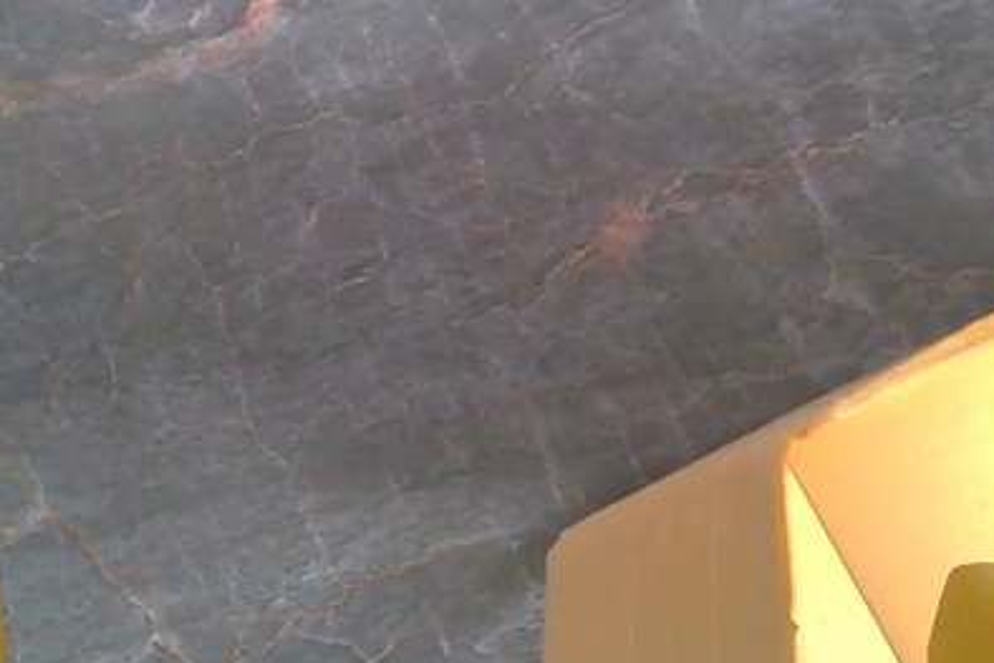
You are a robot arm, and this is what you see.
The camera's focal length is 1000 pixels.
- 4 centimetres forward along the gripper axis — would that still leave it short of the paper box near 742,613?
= Nope.
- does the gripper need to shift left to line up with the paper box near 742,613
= Nope.
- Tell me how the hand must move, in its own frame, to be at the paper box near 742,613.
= 3.5 centimetres to the right, then 2.3 centimetres down, then 2.2 centimetres forward.
